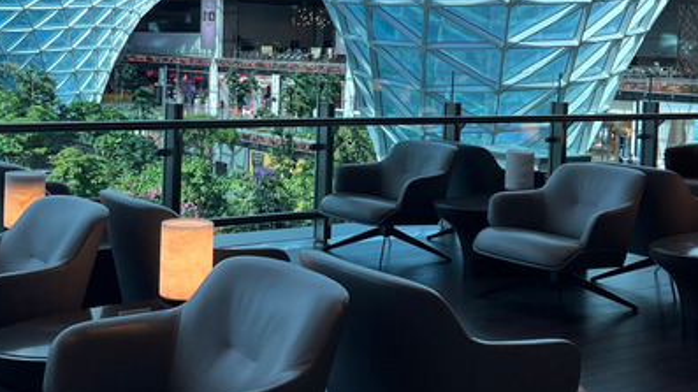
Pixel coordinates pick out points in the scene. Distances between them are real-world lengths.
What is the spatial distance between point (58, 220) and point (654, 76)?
34395 mm

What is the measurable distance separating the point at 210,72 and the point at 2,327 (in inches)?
2013

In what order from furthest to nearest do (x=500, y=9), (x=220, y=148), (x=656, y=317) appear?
(x=500, y=9) → (x=220, y=148) → (x=656, y=317)

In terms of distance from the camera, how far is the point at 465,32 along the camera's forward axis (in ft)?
71.7

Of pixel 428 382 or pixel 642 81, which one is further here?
pixel 642 81

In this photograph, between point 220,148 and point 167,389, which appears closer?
point 167,389

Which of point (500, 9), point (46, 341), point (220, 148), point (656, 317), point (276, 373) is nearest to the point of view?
point (276, 373)

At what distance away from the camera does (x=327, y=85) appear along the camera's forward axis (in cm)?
4137

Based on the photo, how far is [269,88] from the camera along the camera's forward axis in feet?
153

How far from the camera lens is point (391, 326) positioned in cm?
360

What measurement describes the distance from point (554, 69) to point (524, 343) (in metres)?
19.9

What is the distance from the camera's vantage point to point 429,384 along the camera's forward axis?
3.57 m

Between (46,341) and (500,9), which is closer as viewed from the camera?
(46,341)

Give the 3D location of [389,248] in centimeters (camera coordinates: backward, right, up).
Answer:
(-929, 35, -46)

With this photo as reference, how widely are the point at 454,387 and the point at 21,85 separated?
82.5ft

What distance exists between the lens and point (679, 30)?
41187mm

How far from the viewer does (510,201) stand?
25.5 ft

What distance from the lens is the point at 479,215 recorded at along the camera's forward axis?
8.36 m

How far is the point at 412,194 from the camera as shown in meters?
8.59

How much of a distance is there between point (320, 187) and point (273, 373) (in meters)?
6.16

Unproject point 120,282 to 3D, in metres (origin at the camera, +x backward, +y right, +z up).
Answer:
(-5.43, -1.18, -0.45)

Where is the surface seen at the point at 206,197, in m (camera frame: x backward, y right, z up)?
(-8.57, -1.16, -0.01)

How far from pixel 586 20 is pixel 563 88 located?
1.85 m
